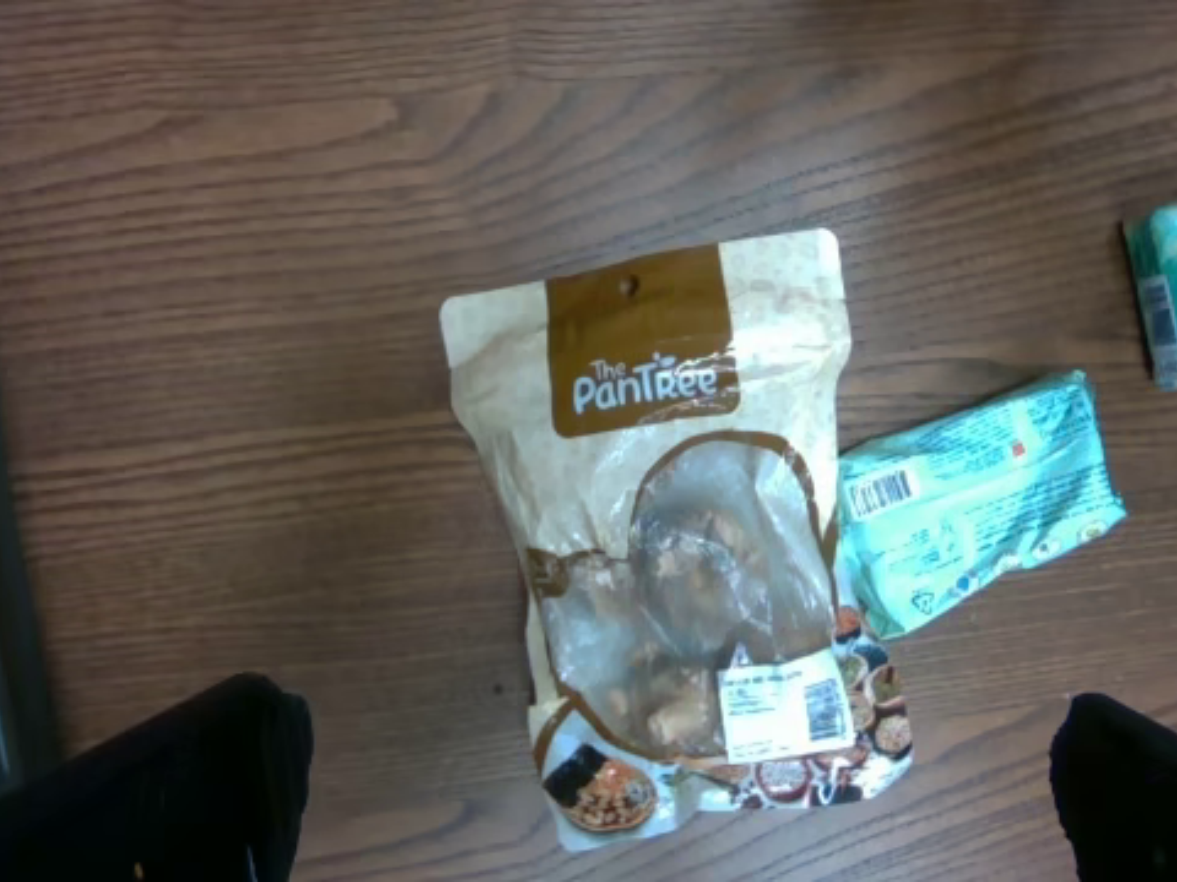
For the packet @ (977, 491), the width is 0.066 meters.
